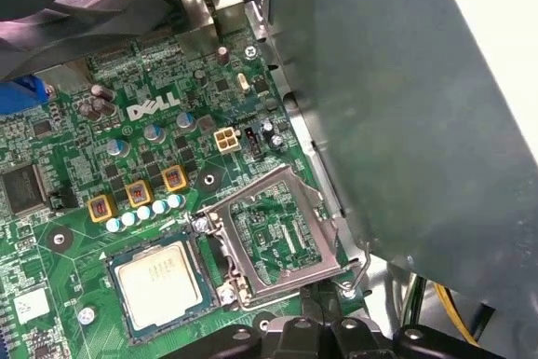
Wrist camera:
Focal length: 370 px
Please say whether the green motherboard seen at x=104, y=279 appears left or right of the metal socket bracket in the photo.

left

Hey, can you tell me if the metal socket bracket is narrower than 3 centimetres?

no

